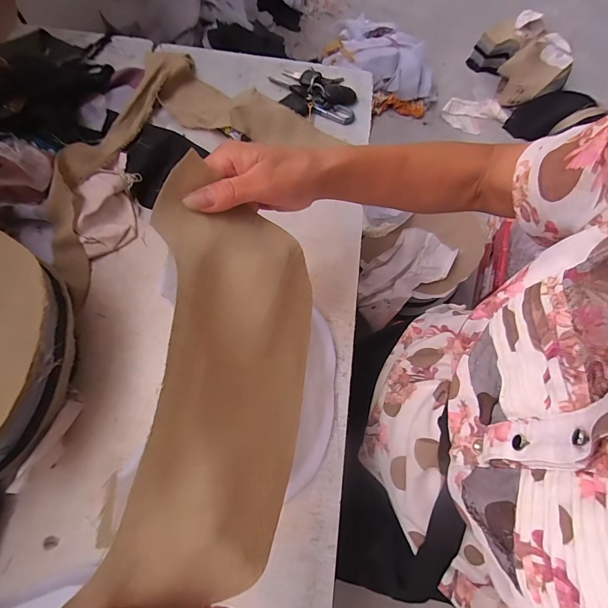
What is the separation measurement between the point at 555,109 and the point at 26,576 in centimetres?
136.4

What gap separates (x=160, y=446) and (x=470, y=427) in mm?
246

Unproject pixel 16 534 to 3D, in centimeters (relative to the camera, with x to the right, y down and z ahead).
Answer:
(-27.4, 22.0, 33.1)

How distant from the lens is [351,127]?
0.495m

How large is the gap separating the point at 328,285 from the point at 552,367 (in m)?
0.253

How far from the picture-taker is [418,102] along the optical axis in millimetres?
1033

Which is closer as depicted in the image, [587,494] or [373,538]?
[587,494]

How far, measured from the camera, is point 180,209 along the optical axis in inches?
9.43

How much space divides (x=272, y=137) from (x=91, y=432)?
422 mm

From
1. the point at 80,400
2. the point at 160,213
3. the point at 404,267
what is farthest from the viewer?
the point at 404,267

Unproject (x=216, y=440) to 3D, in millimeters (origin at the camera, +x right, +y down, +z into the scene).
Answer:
(-62, 96, 245)

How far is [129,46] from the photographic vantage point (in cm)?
52.5

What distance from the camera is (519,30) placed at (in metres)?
1.000

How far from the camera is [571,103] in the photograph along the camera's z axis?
91.6 centimetres

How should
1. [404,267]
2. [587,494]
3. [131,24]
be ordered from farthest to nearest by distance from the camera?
[131,24] > [404,267] > [587,494]

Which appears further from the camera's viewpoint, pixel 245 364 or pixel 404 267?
pixel 404 267

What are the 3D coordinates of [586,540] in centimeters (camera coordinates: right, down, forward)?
(14.3, 12.0, 17.5)

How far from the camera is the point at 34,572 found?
0.317 metres

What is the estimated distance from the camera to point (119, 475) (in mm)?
343

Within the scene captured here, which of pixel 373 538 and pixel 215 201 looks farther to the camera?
pixel 373 538

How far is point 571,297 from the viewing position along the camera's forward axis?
20.8cm

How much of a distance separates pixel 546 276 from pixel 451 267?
0.530 m

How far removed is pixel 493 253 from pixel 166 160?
73.2cm
